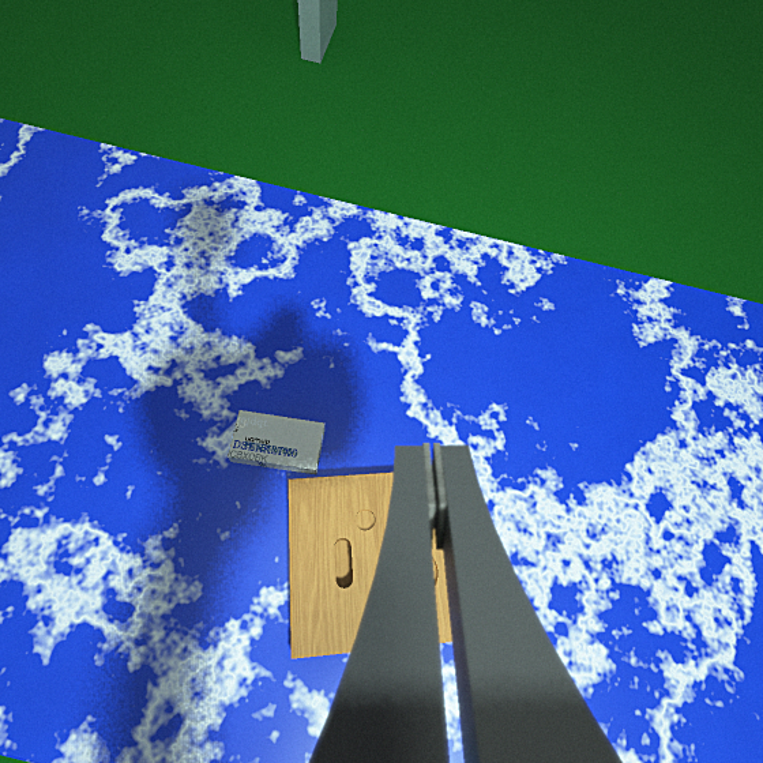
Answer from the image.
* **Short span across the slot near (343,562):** 0.014 metres
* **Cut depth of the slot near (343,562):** 0.018 metres
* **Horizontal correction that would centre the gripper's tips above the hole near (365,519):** 0.026 metres
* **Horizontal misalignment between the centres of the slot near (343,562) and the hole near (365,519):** 0.038 metres
